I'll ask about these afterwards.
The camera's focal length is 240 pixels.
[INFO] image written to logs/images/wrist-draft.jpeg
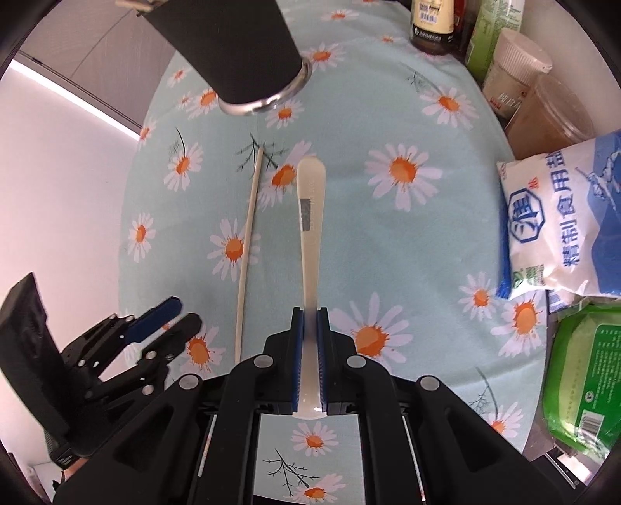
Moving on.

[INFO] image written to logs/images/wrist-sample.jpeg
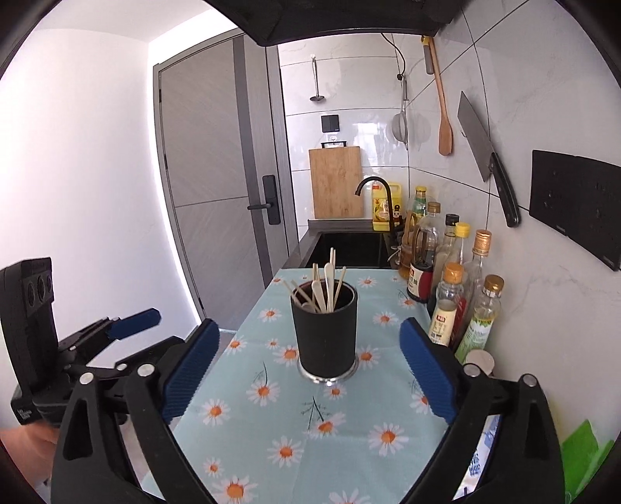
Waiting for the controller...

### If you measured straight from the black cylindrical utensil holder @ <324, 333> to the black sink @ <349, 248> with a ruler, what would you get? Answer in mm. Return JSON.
{"estimate_mm": 872}

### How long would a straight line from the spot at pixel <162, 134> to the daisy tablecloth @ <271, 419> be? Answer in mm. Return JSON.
{"estimate_mm": 1677}

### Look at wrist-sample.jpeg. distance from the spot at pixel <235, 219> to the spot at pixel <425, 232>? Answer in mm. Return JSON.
{"estimate_mm": 1130}

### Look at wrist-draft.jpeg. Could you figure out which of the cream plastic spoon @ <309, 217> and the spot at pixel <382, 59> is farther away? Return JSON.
{"estimate": "spot at pixel <382, 59>"}

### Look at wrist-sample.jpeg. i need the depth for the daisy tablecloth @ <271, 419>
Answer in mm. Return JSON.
{"estimate_mm": 325}

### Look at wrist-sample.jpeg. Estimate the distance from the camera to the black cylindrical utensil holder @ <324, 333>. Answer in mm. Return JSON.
{"estimate_mm": 347}

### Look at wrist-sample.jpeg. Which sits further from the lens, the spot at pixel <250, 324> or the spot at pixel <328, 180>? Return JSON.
{"estimate": "spot at pixel <328, 180>"}

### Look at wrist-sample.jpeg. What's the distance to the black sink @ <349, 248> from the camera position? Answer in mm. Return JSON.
{"estimate_mm": 1184}

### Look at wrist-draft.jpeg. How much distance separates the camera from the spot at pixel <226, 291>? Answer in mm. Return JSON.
{"estimate_mm": 207}

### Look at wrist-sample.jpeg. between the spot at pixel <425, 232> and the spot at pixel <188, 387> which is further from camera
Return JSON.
{"estimate": "spot at pixel <425, 232>"}

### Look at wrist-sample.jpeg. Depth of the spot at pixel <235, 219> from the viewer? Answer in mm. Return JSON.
{"estimate_mm": 1382}

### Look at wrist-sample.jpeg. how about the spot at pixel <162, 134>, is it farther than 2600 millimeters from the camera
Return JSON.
{"estimate": false}

